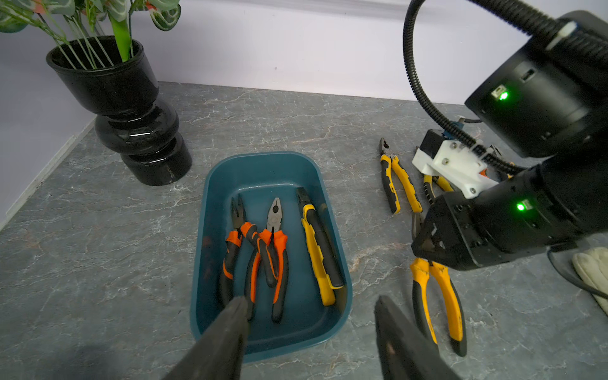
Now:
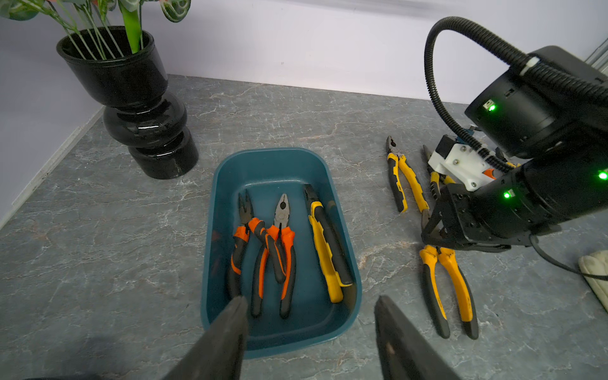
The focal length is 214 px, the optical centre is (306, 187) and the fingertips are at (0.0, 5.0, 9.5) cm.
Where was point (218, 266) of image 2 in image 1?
[210, 271]
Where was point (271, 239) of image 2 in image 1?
[263, 243]
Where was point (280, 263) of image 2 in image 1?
[272, 267]
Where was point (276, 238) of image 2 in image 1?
[268, 242]
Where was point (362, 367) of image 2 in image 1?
[355, 370]
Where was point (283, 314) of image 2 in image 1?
[275, 318]
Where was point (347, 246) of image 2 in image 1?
[338, 249]
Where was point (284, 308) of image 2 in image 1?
[276, 312]
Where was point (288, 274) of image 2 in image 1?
[280, 278]
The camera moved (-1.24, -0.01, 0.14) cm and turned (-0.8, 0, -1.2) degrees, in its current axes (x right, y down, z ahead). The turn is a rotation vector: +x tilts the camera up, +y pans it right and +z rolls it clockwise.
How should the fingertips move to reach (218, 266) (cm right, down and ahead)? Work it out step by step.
Same point in image 1: (210, 271)
Lens distortion: small
Corrected for the turn = (210, 271) rotated by (0.8, 0, 1.2) degrees = (209, 266)
Parallax in x = 209 - 218 = -9 px, too small to triangulate
Depth ≈ 25.3 cm
Right of the camera ≈ -10.4 cm
Down from the camera ≈ 8.8 cm
From the fingertips = (right, down, depth) - fingertips = (-10.4, 8.8, 25.3) - (0.0, 5.0, 9.5) = (-10.4, 3.8, 15.8) cm
Between the fingers? no
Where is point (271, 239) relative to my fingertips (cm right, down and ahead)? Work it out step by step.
Same point in image 1: (263, 243)
Lens distortion: small
Corrected for the turn = (263, 243) rotated by (0.8, 0, 1.2) degrees = (262, 239)
Parallax in x = 262 - 271 = -9 px, too small to triangulate
Depth ≈ 27.8 cm
Right of the camera ≈ -4.6 cm
Down from the camera ≈ 6.4 cm
From the fingertips = (right, down, depth) - fingertips = (-4.6, 6.4, 27.8) - (0.0, 5.0, 9.5) = (-4.6, 1.4, 18.3) cm
Between the fingers? no
